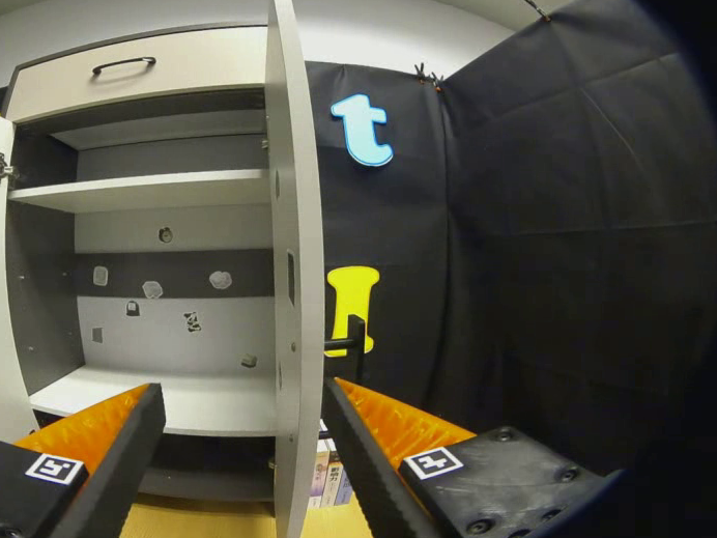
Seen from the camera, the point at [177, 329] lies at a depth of 0.569 metres.
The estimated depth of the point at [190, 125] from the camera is 0.441 metres.
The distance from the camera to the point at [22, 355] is 0.272 metres.
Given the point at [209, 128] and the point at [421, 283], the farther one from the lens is the point at [421, 283].
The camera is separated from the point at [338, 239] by 0.830 metres.
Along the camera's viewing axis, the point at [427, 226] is 0.904 metres out.
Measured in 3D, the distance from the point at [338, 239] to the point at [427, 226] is 0.280 metres.
